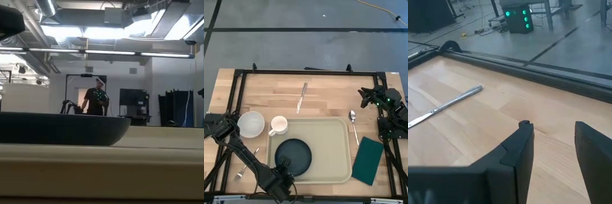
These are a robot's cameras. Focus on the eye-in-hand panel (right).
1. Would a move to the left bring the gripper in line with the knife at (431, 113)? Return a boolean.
true
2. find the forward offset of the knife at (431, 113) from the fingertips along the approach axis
Roughly 25.2 centimetres.
